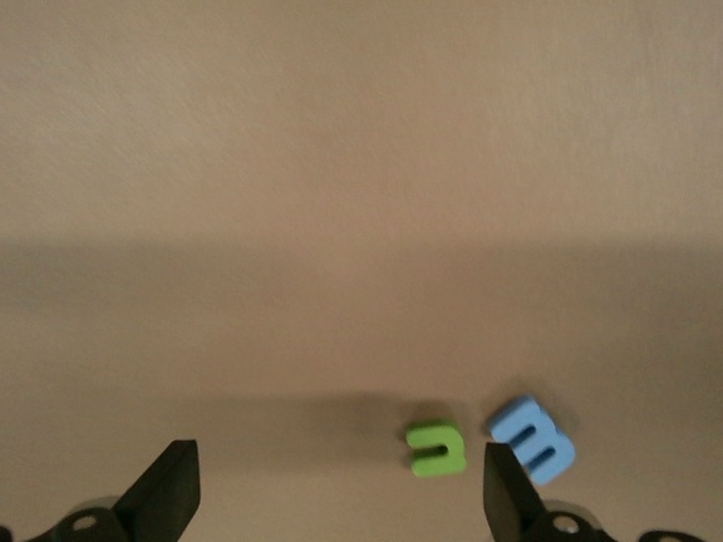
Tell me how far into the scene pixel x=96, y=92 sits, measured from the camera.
197 millimetres
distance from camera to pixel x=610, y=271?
200 millimetres
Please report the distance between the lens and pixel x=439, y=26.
188 millimetres
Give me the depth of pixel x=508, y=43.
188 millimetres
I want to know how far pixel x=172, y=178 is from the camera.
202 millimetres
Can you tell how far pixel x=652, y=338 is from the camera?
204 millimetres
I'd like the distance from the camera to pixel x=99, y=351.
216 millimetres
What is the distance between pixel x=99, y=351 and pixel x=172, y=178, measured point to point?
84 millimetres
